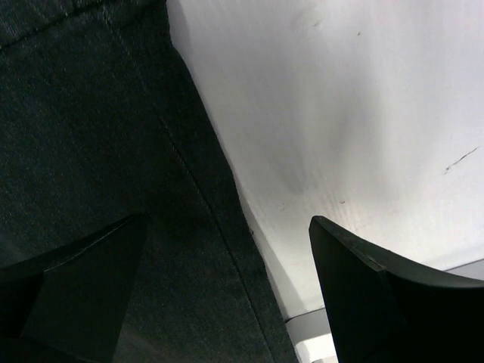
**Question:** In which lateral direction, left or right, does the trousers at (91, 151) sit relative to the gripper?
**Answer:** Left.

**Question:** What is the forward (approach-axis) distance from the jaw tips to the trousers at (91, 151) (mm)?
**Answer:** 21 mm.

